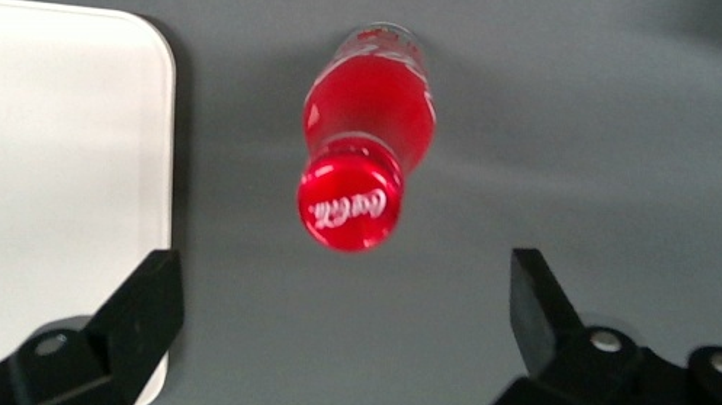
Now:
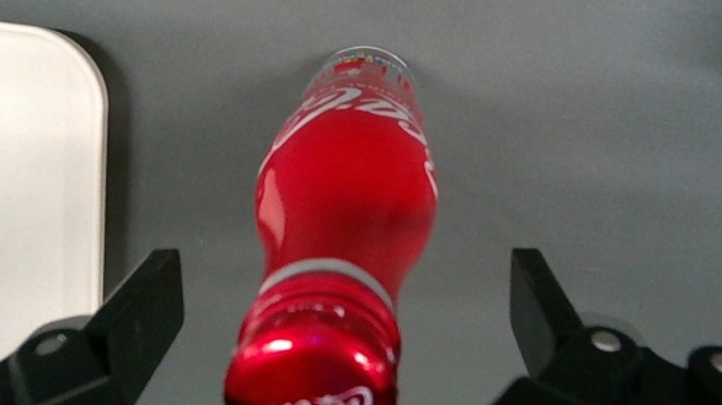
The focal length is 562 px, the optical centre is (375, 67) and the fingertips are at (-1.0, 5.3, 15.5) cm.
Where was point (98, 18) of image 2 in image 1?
[167, 3]
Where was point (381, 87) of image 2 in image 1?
[394, 47]
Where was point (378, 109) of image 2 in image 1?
[392, 56]
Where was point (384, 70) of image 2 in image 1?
[396, 37]
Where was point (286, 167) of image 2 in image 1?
[324, 91]
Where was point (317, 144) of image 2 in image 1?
[345, 76]
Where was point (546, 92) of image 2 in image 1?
[532, 57]
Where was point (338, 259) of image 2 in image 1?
[360, 133]
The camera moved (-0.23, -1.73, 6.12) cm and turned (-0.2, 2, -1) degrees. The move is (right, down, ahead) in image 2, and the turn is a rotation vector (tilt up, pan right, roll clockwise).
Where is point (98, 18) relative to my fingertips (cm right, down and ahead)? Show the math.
Match in image 1: (167, 3)
Lens distortion: small
Without the rotation = (167, 3) rotated by (0.2, -2, 1) degrees = (145, -4)
Disparity in x = 145 - 98 = 47 px
Pixels from centre = 145 - 375 = -230 px
Depth = (focal length * move right - pixels from centre * move ahead) / disparity = (562 * (-0.23) - (-230) * 6.12) / 47 = (-129.26 - (-1407.6)) / 47 = 1278.34 / 47 = 27.2 cm
Right of the camera ≈ -13.6 cm
Down from the camera ≈ -2.4 cm
Offset = (right, down, depth) - fingertips = (-13.6, -2.4, 27.2) - (-1.0, 5.3, 15.5) = (-12.6, -7.7, 11.7) cm
Between the fingers? no
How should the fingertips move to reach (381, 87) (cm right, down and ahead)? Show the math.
Match in image 1: (394, 47)
Lens distortion: small
Without the rotation = (394, 47) rotated by (0.2, -2, 1) degrees = (375, 45)
Disparity in y = 45 - 87 = -42 px
Pixels from centre = 45 - 67 = -22 px
Depth = (focal length * move down - pixels from centre * move ahead) / disparity = (562 * (-1.73) - (-22) * 6.12) / (-42) = (-972.26 - (-134.64)) / (-42) = -837.62 / (-42) = 19.9 cm
Right of the camera = (x - centre x) * depth / focal length = (381 - 375) * 19.9 / 562 = 0.2 cm
Down from the camera = (y - centre y) * depth / focal length = (87 - 67) * 19.9 / 562 = 0.7 cm
Offset = (right, down, depth) - fingertips = (0.2, 0.7, 19.9) - (-1.0, 5.3, 15.5) = (1.2, -4.6, 4.4) cm
Between the fingers? no
